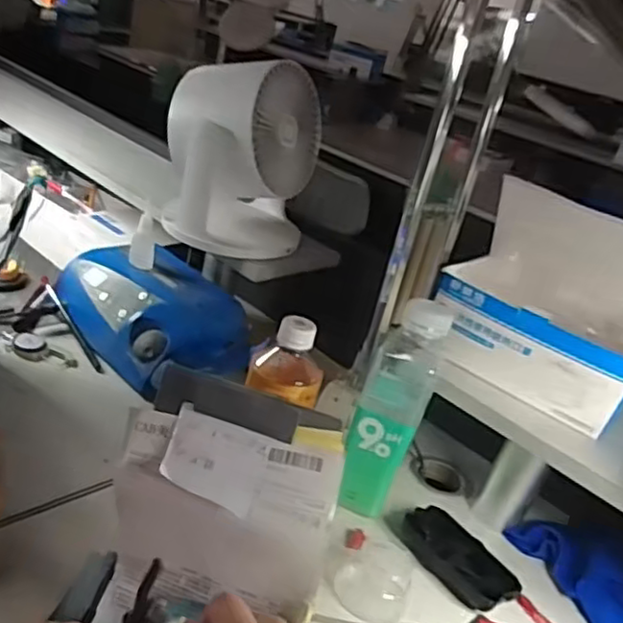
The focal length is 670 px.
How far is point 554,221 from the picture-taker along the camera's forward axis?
660mm

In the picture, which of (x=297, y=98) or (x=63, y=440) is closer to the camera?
(x=63, y=440)

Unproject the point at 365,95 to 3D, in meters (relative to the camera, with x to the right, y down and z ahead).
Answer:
(0.174, -0.772, 2.608)

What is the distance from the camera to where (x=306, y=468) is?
0.42 meters

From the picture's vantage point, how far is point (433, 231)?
0.67 metres

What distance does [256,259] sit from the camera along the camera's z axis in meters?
0.81

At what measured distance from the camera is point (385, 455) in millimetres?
626

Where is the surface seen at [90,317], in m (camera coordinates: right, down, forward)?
(-0.273, 0.007, 0.799)

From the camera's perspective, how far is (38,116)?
1.30 meters

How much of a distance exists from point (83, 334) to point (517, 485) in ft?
1.68

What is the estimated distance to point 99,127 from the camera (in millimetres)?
1298

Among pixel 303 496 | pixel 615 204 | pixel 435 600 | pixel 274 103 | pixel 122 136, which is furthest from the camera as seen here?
pixel 615 204

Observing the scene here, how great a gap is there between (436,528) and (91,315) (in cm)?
46.5

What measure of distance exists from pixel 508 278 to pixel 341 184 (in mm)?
1265

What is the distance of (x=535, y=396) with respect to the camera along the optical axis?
0.65m

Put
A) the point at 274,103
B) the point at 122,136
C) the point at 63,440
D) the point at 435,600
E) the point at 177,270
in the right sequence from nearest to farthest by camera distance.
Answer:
the point at 435,600
the point at 63,440
the point at 274,103
the point at 177,270
the point at 122,136

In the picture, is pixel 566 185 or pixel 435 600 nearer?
pixel 435 600

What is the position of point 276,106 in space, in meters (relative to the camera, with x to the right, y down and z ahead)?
(-0.044, -0.224, 0.779)

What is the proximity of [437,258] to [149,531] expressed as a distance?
389mm

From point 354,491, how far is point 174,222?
0.40 m

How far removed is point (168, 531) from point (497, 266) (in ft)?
1.41

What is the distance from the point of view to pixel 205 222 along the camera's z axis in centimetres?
79.8

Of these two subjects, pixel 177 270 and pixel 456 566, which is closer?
pixel 456 566
